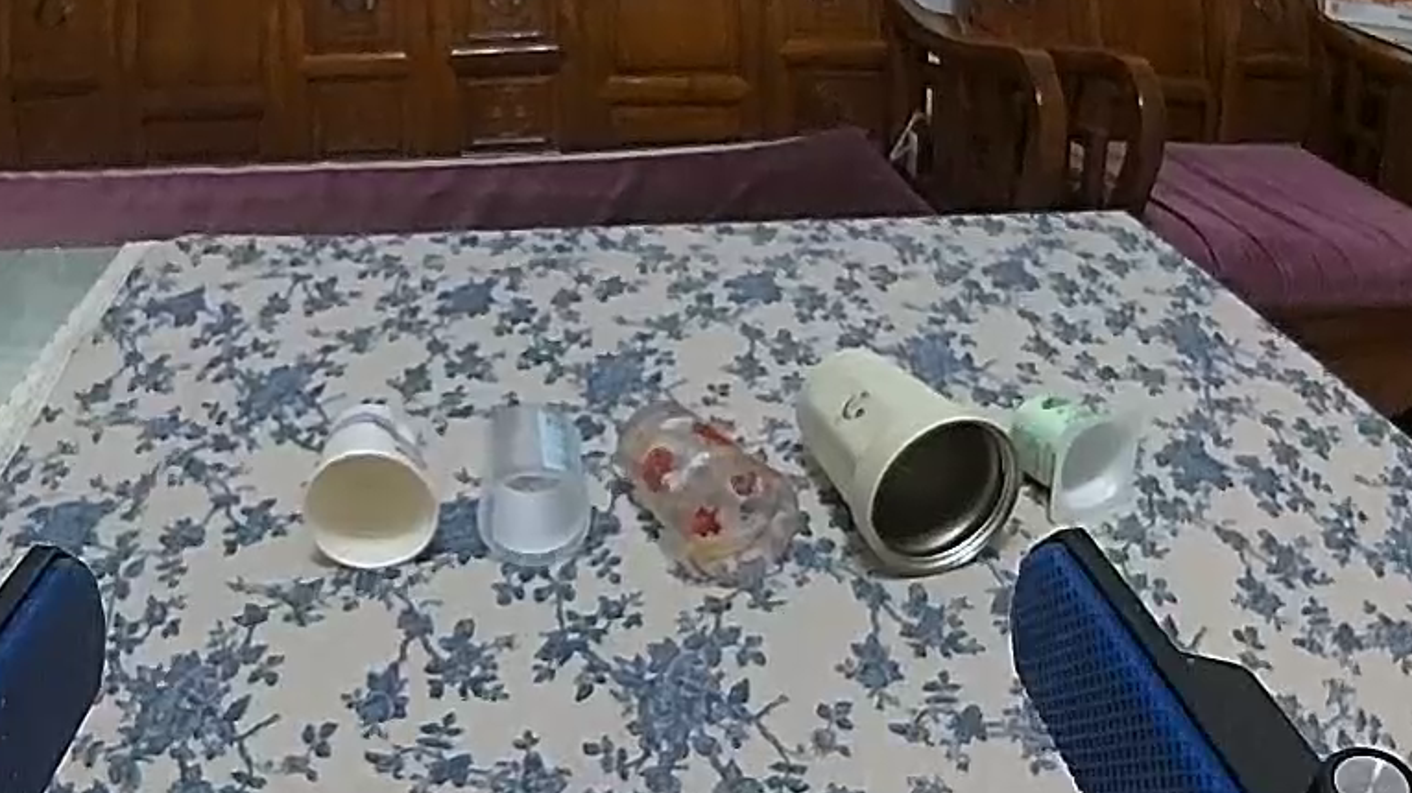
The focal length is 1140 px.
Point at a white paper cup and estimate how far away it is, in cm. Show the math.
Pixel: (373, 498)
Endpoints: (336, 420), (395, 567)
Span in pixels = √((395 - 336)² + (567 - 420)²) = 158 px
True span ≈ 8.5 cm
Depth = focal length · true span / span in pixels = 1140 · 8.5 / 158 = 61.3 cm
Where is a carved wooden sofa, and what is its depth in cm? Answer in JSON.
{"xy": [382, 47], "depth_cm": 165.0}
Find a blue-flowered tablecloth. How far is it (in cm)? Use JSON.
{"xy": [567, 782], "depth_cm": 44.0}
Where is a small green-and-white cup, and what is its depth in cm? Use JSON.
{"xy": [1078, 449], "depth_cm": 59.2}
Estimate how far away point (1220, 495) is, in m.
0.604
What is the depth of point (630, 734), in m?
0.465
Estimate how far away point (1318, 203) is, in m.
1.328
